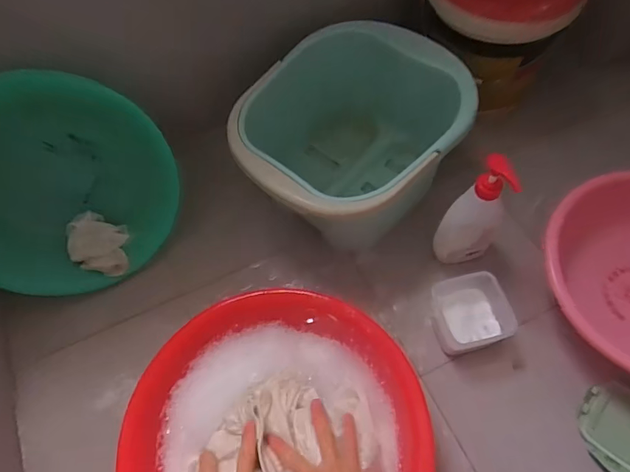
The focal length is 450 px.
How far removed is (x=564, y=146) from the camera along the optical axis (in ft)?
3.060

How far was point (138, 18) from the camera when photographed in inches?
28.50

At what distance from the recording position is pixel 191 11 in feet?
2.487

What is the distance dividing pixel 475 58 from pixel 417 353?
527 millimetres

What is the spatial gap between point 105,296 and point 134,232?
123 millimetres

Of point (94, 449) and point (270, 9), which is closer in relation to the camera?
point (94, 449)

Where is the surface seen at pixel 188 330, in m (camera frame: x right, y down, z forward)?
(-0.178, 0.132, 0.625)

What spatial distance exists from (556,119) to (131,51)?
835 mm

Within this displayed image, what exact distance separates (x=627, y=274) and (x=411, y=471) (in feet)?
1.596

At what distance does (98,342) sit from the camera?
2.505ft

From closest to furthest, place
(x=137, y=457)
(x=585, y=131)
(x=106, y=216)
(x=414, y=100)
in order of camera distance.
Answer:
1. (x=137, y=457)
2. (x=414, y=100)
3. (x=106, y=216)
4. (x=585, y=131)

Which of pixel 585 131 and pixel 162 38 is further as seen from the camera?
pixel 585 131

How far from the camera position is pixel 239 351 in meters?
0.630

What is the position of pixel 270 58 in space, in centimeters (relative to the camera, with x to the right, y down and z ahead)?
(-8.4, -33.5, 84.0)

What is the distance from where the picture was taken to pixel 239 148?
2.098 ft

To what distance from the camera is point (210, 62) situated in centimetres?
81.5

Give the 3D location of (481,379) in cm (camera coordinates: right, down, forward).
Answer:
(25.3, 21.8, 67.8)

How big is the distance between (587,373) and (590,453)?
0.110 meters

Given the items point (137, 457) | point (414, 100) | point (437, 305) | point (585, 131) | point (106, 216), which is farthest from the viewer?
point (585, 131)

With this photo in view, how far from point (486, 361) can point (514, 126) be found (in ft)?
1.652

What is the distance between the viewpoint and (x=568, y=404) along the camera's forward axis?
0.658m

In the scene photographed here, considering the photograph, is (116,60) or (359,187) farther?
(359,187)

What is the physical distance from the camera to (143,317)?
792 millimetres
